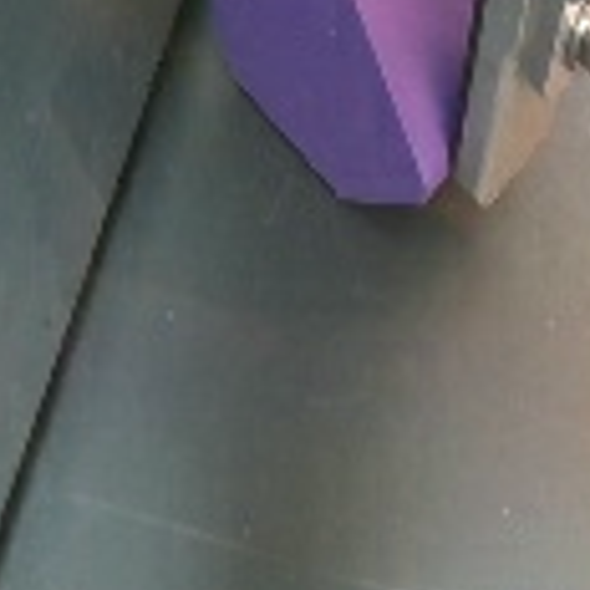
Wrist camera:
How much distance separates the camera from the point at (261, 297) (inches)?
approx. 5.8 inches
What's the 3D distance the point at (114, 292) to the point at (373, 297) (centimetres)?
approx. 4.7 centimetres
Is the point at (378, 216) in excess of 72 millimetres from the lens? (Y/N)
Y
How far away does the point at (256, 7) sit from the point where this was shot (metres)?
approx. 0.151 metres
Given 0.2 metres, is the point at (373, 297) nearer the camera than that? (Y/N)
Y
